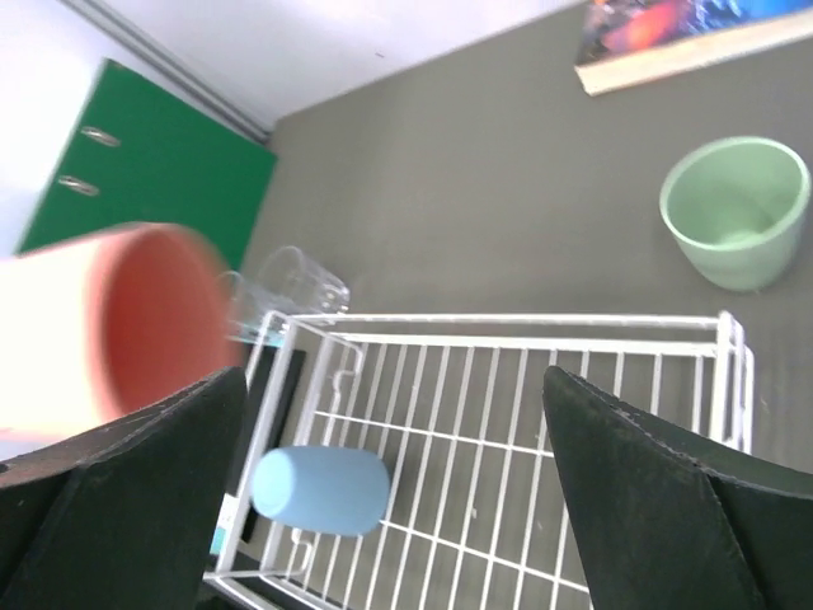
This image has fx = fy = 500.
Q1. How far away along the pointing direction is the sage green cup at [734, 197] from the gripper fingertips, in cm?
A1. Close to 21.9 cm.

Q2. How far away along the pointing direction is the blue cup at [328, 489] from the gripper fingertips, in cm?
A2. Close to 6.6 cm.

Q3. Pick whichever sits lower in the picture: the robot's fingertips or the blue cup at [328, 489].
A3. The blue cup at [328, 489] is lower in the picture.

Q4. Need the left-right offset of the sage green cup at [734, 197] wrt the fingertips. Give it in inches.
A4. About 9.8 in to the right, I think.

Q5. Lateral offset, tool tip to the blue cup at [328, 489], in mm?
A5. Close to 59 mm to the left.

